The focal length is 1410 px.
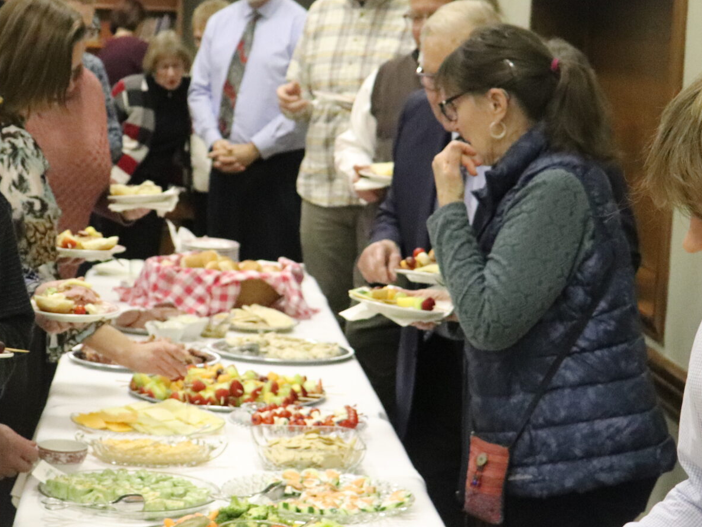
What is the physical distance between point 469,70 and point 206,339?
1407 millimetres

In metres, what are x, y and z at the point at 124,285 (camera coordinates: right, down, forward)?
(-0.72, 0.07, 4.46)

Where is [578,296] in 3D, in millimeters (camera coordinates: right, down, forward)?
(412, 59, 2622)

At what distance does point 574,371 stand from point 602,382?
0.06 m

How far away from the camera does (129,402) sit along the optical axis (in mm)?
3127

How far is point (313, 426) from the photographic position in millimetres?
2852

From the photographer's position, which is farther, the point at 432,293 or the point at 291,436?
the point at 432,293

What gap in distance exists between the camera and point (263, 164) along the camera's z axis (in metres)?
6.21

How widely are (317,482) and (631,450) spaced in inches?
23.2

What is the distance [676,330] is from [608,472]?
1.05 meters

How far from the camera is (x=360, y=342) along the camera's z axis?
4653 millimetres

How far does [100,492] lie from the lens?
2409 mm

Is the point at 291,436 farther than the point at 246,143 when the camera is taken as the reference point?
No

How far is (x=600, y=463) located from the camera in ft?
8.68

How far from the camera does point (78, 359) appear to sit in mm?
3460

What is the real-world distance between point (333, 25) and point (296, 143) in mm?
656

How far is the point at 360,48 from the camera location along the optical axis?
5.61 meters

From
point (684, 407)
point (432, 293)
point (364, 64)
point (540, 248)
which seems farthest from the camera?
point (364, 64)

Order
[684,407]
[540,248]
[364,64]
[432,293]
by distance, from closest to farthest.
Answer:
[684,407] → [540,248] → [432,293] → [364,64]

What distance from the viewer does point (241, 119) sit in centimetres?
631

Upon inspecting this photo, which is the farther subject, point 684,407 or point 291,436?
point 291,436

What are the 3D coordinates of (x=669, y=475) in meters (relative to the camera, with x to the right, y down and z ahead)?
(0.78, 0.52, 3.56)

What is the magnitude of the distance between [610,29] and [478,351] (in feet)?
7.20
